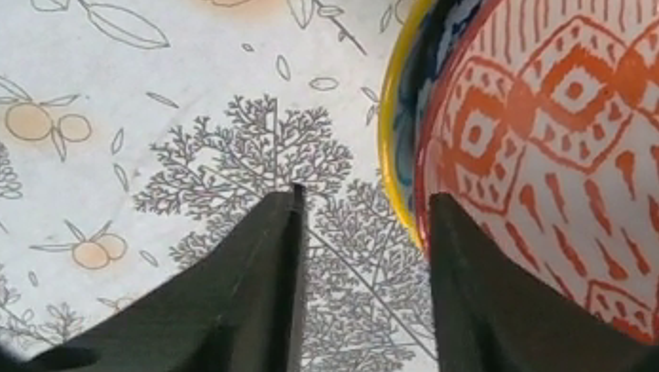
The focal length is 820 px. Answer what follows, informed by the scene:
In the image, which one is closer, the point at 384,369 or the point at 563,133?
the point at 563,133

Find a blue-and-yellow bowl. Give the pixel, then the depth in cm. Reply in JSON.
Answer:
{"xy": [458, 2], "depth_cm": 13.8}

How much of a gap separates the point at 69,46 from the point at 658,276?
15.1cm

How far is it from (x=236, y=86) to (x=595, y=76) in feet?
0.296

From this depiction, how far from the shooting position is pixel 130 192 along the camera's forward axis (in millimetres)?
228

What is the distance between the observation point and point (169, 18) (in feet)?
0.646

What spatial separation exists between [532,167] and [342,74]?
56mm

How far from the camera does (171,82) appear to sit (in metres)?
0.208

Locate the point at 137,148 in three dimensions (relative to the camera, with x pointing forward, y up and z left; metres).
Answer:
(0.219, 0.010, 0.050)

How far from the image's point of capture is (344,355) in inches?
11.37

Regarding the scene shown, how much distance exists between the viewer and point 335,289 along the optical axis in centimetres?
26.7

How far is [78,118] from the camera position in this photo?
0.210 meters

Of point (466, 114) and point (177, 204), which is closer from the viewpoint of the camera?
point (466, 114)

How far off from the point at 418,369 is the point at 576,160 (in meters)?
0.128

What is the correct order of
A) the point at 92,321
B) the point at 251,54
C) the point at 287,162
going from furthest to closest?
the point at 92,321, the point at 287,162, the point at 251,54

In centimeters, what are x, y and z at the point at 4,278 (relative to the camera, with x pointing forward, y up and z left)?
(23.9, -2.5, 9.1)

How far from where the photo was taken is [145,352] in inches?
3.04

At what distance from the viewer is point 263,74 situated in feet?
0.694
